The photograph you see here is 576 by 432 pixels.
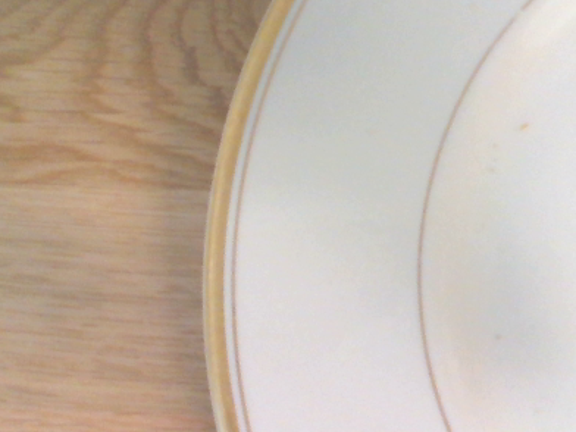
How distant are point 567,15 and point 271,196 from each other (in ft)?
0.254

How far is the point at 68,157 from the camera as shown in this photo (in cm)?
21.2

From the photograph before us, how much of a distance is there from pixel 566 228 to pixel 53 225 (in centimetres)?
11.7

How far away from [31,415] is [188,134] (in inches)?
2.86

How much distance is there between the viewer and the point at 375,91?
0.187 meters

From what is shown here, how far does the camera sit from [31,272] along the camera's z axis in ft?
0.689

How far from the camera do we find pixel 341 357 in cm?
18.3

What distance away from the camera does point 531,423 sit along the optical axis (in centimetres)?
19.1

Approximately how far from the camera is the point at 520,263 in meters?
0.193

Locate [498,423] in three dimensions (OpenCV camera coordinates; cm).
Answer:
(4.5, 4.4, 19.0)

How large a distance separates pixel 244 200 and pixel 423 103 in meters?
0.044

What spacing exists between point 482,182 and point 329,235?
3.6 cm

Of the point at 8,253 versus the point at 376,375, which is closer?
the point at 376,375

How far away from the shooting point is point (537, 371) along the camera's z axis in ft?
0.629

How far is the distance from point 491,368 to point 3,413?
0.110 m

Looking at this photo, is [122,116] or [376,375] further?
[122,116]

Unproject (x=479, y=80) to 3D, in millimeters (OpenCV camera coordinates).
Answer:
(42, -30, 191)

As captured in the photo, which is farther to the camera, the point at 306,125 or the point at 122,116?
the point at 122,116

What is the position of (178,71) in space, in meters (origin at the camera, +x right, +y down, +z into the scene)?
(-0.026, -0.034, 0.212)

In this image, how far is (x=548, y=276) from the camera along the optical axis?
193 mm

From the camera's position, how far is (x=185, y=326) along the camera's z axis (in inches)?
8.14
